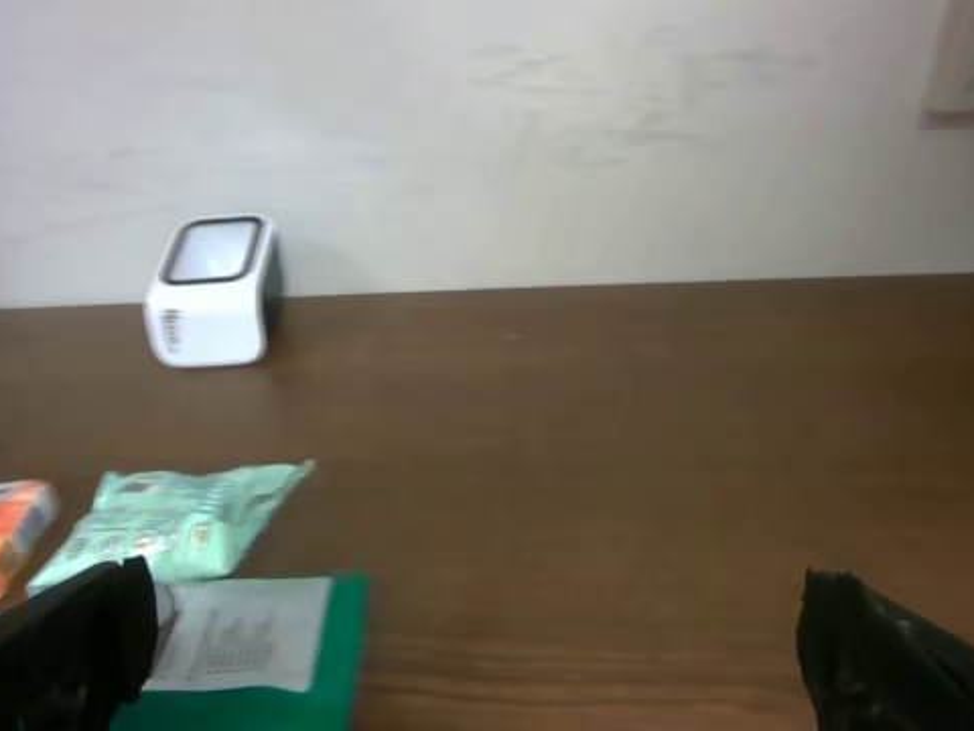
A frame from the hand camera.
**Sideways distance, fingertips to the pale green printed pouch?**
Left 0.143 meters

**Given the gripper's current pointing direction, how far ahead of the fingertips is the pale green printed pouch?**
~0.192 meters

